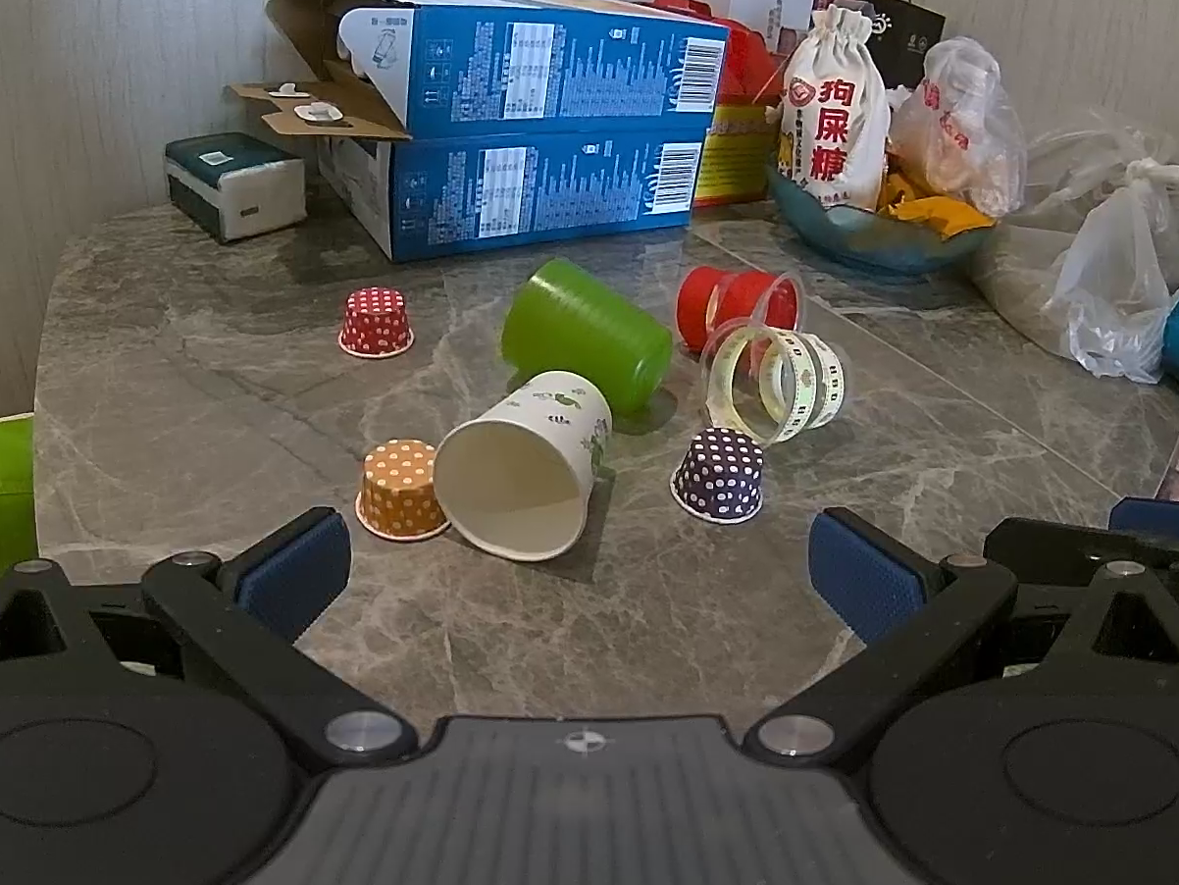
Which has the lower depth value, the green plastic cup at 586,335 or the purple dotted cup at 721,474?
the purple dotted cup
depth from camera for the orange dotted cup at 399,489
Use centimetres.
approx. 32.2 cm
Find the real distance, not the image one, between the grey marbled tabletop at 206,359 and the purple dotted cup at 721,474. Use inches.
approx. 12.9 in
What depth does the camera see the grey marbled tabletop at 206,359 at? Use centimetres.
approx. 43.5 cm
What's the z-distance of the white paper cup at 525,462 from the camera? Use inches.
approx. 12.1 in
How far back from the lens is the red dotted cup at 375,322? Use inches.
approx. 17.9 in
